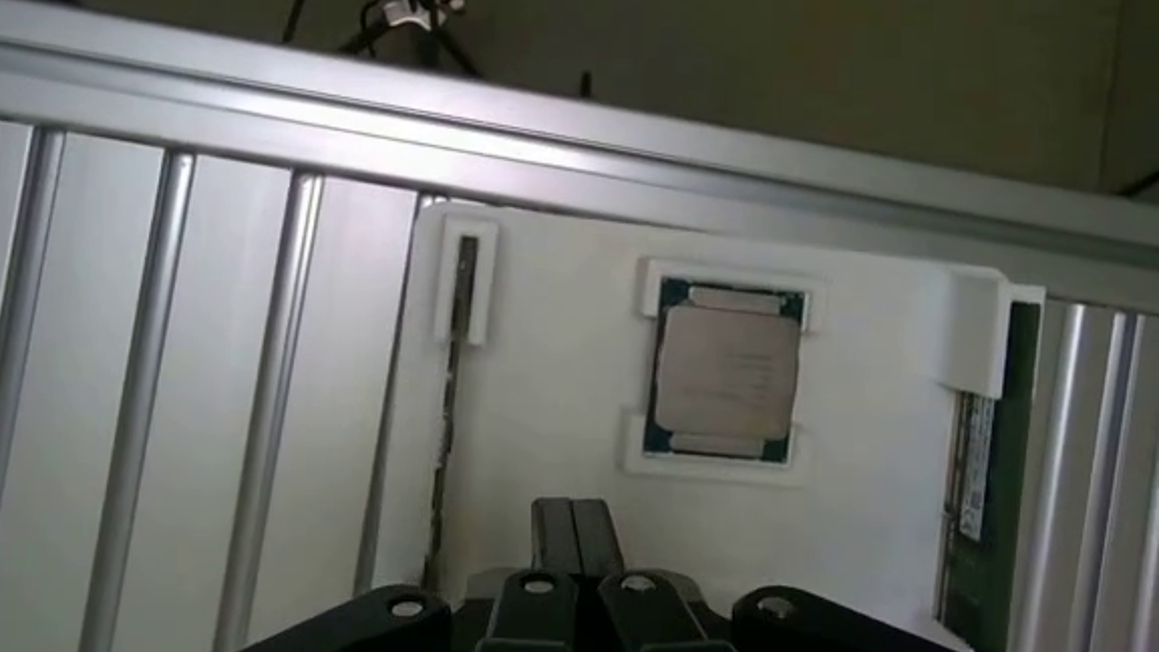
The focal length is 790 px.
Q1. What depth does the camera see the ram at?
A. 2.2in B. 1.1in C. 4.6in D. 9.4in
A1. D

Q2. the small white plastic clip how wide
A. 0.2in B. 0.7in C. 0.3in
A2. B

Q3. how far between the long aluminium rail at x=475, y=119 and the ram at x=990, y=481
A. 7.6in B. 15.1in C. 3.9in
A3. A

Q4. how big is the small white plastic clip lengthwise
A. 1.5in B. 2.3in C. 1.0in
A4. A

